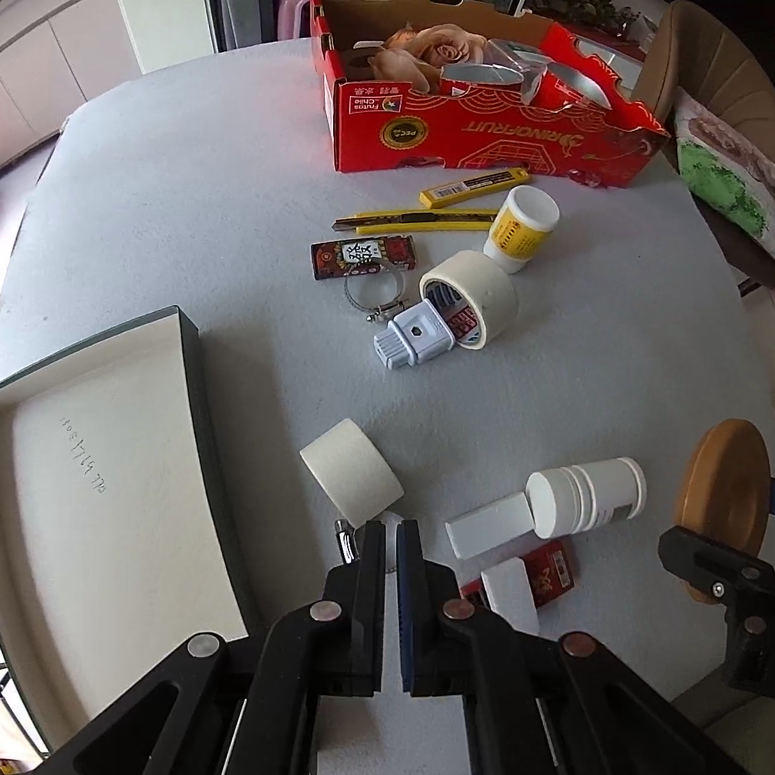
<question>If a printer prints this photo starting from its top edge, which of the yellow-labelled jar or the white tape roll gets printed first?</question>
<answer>The yellow-labelled jar.</answer>
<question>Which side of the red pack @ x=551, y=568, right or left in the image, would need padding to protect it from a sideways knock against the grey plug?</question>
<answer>Left.</answer>
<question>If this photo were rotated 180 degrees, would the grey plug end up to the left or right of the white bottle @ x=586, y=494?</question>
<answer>Right.</answer>
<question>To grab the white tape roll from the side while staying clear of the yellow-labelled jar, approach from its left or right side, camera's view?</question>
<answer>Left.</answer>
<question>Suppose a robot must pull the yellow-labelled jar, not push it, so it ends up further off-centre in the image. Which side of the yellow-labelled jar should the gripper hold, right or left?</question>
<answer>Right.</answer>
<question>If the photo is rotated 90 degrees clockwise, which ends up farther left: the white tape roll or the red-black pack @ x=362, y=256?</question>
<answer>The white tape roll.</answer>
